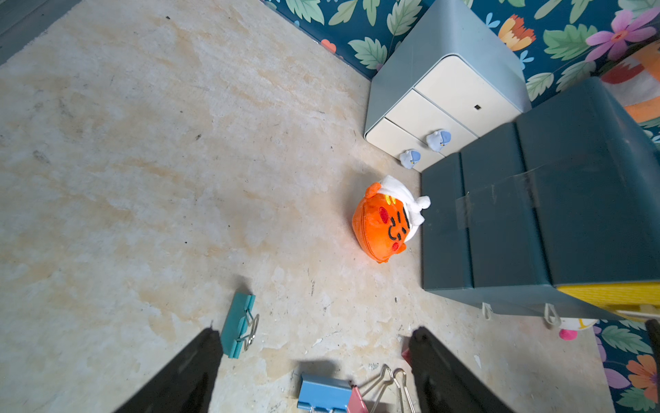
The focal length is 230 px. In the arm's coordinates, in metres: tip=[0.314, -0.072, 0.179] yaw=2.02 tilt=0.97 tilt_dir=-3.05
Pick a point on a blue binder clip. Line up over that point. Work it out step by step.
Blue binder clip: at (241, 320)
Spot straight below the gripper: (248, 325)
Error right in the image ≈ -0.006 m
Error up in the image ≈ 0.004 m
Image right, in the arm's axes = (cos(yaw), sin(yaw)) = (cos(2.02), sin(2.02)) = (-0.434, 0.901)
Image up, in the arm's axes = (-sin(yaw), cos(yaw)) = (-0.901, -0.434)
Move = error right × image right + error up × image up = -0.006 × (-0.434, 0.901) + 0.004 × (-0.901, -0.434) = (-0.001, -0.007) m
Target = tip + move = (0.314, -0.072) + (-0.001, -0.007) = (0.313, -0.079) m
Length of the move = √((-0.001)² + (-0.007)²) = 0.007 m
Lined up already (within 0.02 m)? 0.007 < 0.02, so yes
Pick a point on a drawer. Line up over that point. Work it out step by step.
Drawer: at (416, 115)
Spot straight below the gripper: (248, 325)
Error right in the image ≈ 0.194 m
Error up in the image ≈ 0.256 m
Image right, in the arm's axes = (cos(yaw), sin(yaw)) = (cos(2.02), sin(2.02)) = (-0.434, 0.901)
Image up, in the arm's axes = (-sin(yaw), cos(yaw)) = (-0.901, -0.434)
Move = error right × image right + error up × image up = 0.194 × (-0.434, 0.901) + 0.256 × (-0.901, -0.434) = (-0.315, 0.064) m
Target = tip + move = (0.314, -0.072) + (-0.315, 0.064) = (-0.001, -0.008) m
Length of the move = √((-0.315)² + 0.064²) = 0.321 m
Lined up already (within 0.02 m)? 0.321 ≥ 0.02, so no
